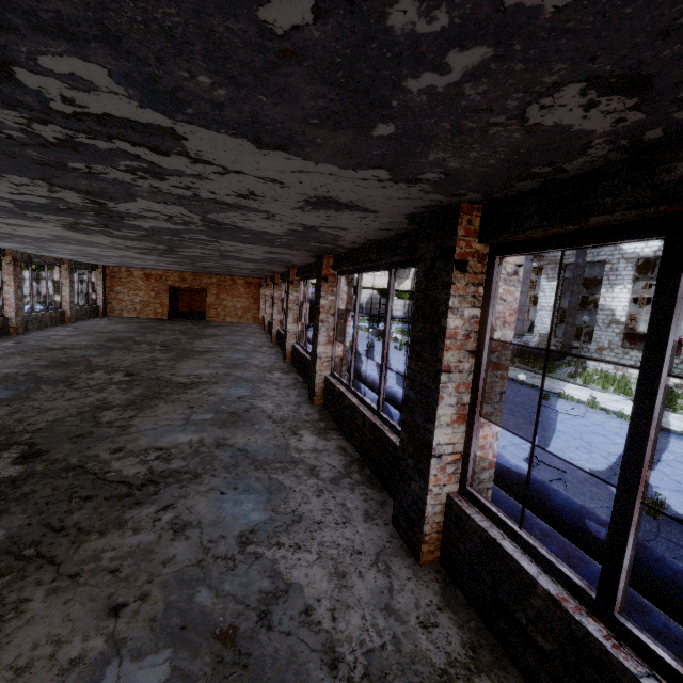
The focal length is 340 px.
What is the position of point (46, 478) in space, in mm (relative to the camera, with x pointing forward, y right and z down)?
(4043, -3493, 1624)

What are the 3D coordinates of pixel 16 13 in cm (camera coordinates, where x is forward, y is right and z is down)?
(108, -103, -104)

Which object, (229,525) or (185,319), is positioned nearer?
(229,525)

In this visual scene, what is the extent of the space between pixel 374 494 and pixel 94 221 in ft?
17.9

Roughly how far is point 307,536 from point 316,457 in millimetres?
1676

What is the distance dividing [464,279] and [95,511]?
4.29 metres

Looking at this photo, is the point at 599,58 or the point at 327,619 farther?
the point at 327,619

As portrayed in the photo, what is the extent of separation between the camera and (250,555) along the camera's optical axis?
3.11 m

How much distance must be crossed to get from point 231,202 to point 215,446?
3.59m

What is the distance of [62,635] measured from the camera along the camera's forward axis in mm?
2297

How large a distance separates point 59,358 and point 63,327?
777 cm

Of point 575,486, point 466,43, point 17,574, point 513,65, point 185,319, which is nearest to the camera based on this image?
point 466,43

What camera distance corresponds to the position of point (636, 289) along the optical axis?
1326 inches

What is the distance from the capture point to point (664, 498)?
6.34 metres

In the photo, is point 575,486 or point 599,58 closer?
point 599,58

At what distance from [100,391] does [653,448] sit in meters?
8.77

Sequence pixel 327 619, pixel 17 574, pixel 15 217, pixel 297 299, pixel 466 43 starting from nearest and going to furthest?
pixel 466 43
pixel 327 619
pixel 17 574
pixel 15 217
pixel 297 299

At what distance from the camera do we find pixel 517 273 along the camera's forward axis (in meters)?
2.97

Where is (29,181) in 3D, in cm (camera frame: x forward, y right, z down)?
(307, -281, -144)

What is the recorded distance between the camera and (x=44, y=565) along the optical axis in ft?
9.32

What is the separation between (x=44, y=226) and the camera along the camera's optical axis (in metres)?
5.93

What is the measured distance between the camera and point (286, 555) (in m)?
3.14

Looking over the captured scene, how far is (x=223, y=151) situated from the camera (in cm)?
205
